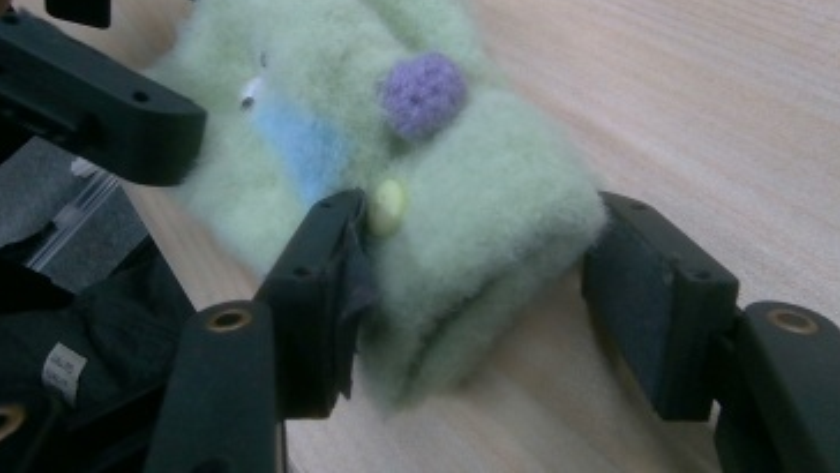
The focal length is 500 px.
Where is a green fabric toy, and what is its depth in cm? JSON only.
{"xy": [345, 81], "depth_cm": 11.1}
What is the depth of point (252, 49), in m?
0.121
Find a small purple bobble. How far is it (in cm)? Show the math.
Location: (423, 91)
Endpoints: (410, 58), (437, 129)
Apparent size = sqrt((437 - 410)**2 + (129 - 58)**2) = 76 px
Physical size ~ 1.4 cm
Distance = focal length * physical size / apparent size = 500 * 1.4 / 76 = 9.2 cm
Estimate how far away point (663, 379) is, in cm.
6.9
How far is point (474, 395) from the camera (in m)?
0.109
